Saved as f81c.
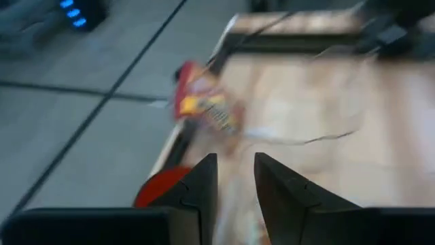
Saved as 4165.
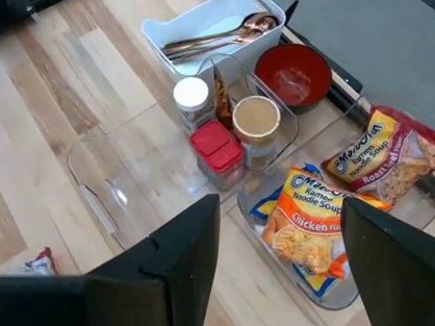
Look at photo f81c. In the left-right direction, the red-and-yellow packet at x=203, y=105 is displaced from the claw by 3 cm to the left.
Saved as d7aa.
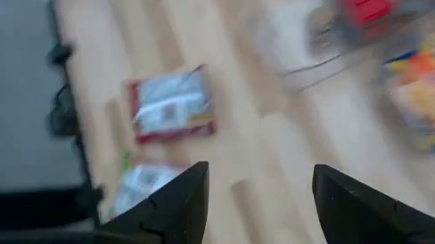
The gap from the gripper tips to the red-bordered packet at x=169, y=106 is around 37 cm.
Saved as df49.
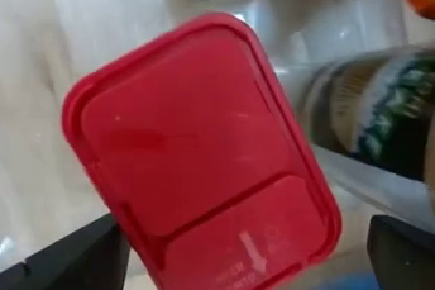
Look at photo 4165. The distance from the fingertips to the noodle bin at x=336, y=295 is 38 cm.
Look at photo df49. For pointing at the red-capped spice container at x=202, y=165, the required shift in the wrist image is up.
